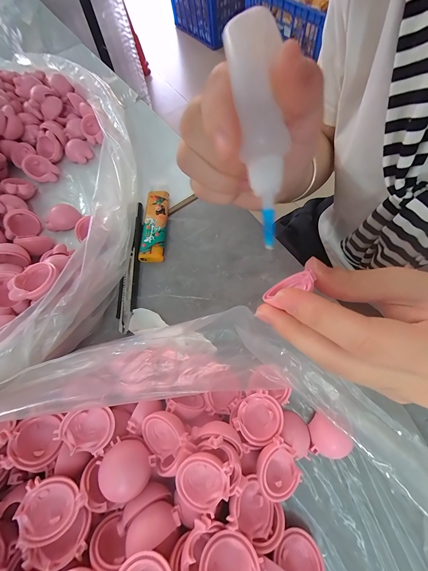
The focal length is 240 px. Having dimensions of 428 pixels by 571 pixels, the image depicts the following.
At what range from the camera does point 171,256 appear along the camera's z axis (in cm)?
23.3

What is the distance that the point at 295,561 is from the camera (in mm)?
141

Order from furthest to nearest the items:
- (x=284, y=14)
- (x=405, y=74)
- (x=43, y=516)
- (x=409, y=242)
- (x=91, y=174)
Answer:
(x=284, y=14) > (x=91, y=174) > (x=409, y=242) > (x=405, y=74) > (x=43, y=516)

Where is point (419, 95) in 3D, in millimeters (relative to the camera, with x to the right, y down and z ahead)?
(131, -121, 153)

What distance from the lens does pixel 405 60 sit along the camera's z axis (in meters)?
0.155

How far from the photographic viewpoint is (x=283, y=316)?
12.7 centimetres

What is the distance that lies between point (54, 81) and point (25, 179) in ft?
0.473

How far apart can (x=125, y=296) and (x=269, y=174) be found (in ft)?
0.519

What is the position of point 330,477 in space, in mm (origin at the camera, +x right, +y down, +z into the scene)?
(77, 127, 158)

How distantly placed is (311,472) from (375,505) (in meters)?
0.040

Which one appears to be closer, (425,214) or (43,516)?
(43,516)

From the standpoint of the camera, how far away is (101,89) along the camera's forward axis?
0.291 metres

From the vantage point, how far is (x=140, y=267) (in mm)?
233

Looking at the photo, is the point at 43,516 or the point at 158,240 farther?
the point at 158,240

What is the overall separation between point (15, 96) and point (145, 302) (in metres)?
0.329

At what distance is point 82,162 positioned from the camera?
28.5cm

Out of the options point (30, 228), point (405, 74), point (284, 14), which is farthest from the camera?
point (284, 14)

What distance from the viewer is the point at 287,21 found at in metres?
1.252

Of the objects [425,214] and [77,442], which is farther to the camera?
[425,214]

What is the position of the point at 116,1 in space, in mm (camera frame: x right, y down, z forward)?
(-482, -1402, 1185)

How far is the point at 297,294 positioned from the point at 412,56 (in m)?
0.176

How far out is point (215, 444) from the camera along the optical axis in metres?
0.135

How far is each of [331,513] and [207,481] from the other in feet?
0.278
